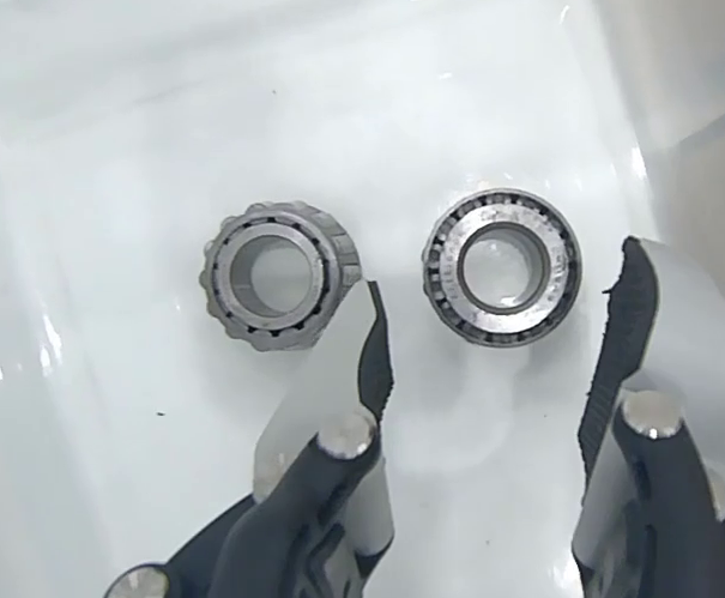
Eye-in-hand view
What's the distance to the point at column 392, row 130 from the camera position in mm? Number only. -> 153
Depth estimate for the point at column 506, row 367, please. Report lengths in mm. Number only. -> 150
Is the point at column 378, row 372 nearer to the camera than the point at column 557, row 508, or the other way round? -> point at column 378, row 372
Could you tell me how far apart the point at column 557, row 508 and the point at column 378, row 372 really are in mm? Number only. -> 78
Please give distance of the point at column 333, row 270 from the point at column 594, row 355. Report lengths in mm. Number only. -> 72
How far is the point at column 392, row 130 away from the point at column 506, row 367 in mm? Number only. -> 70
